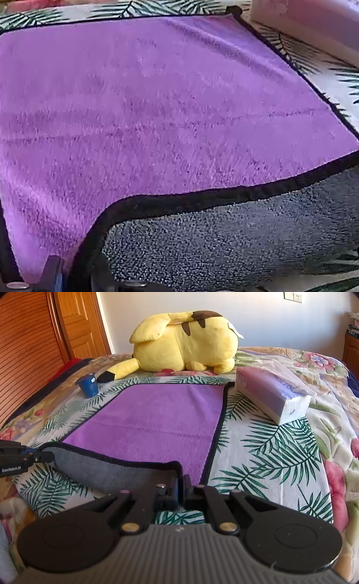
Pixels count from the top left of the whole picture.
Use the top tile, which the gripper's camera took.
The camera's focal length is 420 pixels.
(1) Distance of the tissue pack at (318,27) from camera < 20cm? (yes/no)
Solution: no
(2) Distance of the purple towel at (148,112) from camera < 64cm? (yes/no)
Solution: yes
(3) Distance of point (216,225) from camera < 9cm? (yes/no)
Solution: no
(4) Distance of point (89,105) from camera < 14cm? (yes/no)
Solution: no
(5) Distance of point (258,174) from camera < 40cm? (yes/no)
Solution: yes
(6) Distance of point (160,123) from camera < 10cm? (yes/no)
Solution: no
